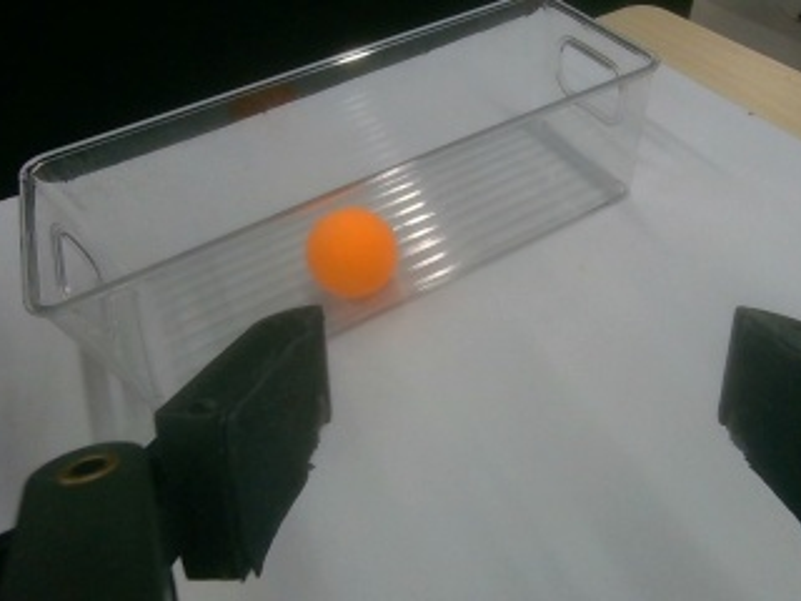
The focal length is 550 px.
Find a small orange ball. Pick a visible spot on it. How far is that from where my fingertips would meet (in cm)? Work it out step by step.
Where the fingertips would meet: pixel (520, 332), depth: about 11.2 cm
Small orange ball: pixel (351, 244), depth: about 21.9 cm
Forward = object depth - fingertip depth = 21.9 - 11.2 = 10.7 cm
Right of the fingertips: about -5.9 cm
Down from the fingertips: about -2.9 cm
Straight-line distance = sqrt(forward^2 + right^2 + down^2) = sqrt(10.7^2 + (-5.9)^2 + (-2.9)^2) = 12.6 cm
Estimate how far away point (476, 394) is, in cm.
22.3
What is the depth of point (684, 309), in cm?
24.3
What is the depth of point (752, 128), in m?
0.32
